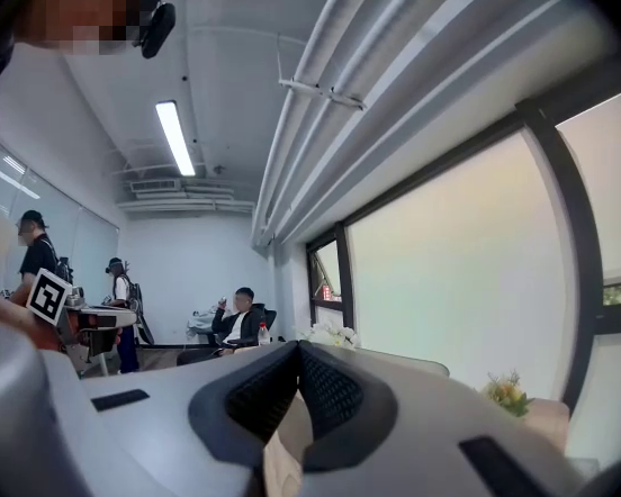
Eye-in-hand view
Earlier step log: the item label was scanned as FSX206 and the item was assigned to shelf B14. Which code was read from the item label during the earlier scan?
FSX206
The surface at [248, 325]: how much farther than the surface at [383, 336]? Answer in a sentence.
From the viewpoint, the surface at [248, 325] is farther than the surface at [383, 336] by approximately 23 centimeters.
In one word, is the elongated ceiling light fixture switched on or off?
On
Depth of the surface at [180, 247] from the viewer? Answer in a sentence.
Relative to the camera, the surface at [180, 247] sits at a depth of 263 centimeters.
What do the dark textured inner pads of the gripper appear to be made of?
They appear to be made of black rubber or a similar flexible plastic.
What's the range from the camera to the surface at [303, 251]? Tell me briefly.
The scene depth at the surface at [303, 251] is 251 centimeters.
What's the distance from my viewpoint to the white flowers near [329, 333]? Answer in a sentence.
The z-distance from the camera to the white flowers near [329, 333] is 41 centimeters.
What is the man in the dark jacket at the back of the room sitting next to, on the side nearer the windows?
A bottle with a red cap
